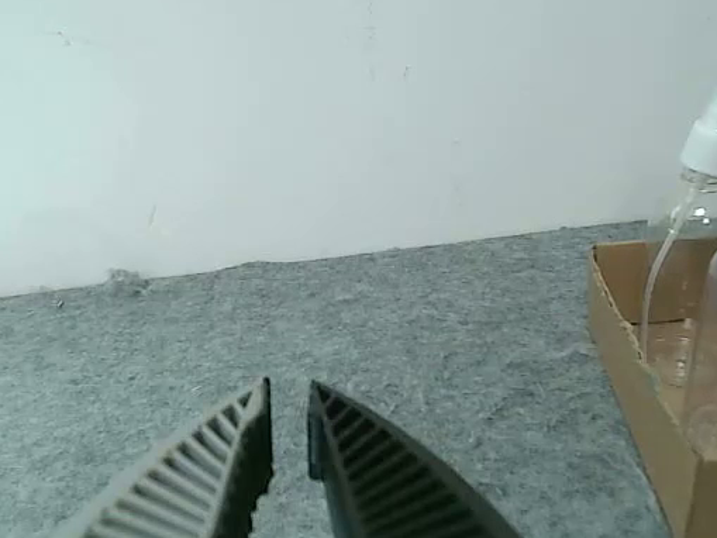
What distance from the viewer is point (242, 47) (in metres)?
0.425

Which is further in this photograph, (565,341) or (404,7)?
(404,7)

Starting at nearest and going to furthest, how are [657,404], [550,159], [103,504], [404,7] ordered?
[103,504] < [657,404] < [404,7] < [550,159]

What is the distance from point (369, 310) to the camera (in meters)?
0.420

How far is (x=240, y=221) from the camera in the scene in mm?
483

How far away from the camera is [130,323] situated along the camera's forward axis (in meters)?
0.445

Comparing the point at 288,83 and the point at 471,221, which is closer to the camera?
the point at 288,83

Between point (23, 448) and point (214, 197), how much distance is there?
0.708ft

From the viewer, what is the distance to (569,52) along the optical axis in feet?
1.405

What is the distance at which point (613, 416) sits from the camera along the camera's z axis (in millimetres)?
308

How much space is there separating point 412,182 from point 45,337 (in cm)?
28.5

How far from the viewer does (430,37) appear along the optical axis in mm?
423

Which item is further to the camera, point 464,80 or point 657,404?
point 464,80

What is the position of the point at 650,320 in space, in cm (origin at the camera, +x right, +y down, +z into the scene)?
(16.0, 2.8, 35.6)

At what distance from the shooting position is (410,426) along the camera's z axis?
31.9 cm

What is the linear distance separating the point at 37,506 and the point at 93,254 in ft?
0.776

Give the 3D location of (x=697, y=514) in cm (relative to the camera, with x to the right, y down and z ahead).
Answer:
(11.9, 8.6, 22.6)

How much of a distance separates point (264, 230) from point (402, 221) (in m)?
0.106

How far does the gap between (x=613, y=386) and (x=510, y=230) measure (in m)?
0.190

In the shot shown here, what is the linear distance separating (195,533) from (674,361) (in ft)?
1.024

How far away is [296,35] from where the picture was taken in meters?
0.422

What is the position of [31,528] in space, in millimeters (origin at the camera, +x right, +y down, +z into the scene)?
(-152, 121, 289)

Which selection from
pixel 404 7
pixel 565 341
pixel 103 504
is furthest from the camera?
pixel 404 7
